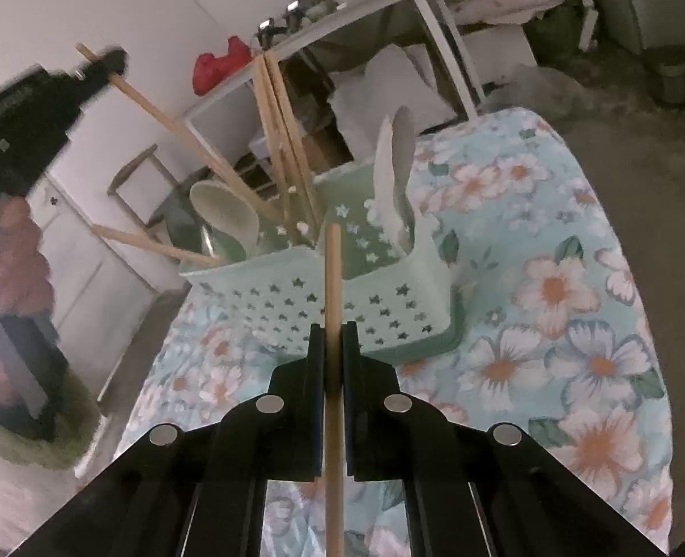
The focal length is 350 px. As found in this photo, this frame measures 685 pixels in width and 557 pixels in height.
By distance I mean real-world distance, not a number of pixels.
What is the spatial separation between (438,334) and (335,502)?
17.1cm

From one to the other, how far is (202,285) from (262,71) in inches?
6.28

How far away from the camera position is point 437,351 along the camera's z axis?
0.254m

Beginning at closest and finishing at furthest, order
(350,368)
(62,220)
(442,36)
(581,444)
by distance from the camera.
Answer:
(350,368)
(581,444)
(442,36)
(62,220)

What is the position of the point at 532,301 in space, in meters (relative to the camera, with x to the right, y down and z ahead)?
(0.139, 0.019, 0.229)

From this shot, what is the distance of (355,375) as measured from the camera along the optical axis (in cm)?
9.1

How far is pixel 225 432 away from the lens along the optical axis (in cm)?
6.9

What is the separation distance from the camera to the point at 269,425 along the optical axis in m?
0.074

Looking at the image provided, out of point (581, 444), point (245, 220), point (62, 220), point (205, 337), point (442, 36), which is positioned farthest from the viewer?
point (62, 220)

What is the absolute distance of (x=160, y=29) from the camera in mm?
1650

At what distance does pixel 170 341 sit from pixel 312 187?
0.376 metres

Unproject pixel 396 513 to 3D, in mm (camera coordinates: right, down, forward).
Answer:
(35, 154, 187)

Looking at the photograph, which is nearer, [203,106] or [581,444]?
[581,444]

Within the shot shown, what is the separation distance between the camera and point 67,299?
4.734 ft

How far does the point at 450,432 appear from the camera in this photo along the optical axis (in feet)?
0.227

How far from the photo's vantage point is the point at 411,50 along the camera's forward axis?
132.3 cm

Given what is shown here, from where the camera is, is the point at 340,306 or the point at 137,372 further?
the point at 137,372

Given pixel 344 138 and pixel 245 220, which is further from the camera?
pixel 344 138

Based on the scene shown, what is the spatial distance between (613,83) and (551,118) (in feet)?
1.543

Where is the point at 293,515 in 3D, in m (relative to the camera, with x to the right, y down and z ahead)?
(-0.035, 0.179, 0.215)

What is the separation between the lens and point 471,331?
9.83 inches

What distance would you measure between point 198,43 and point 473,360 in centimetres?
264.4

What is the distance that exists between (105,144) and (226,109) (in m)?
0.880
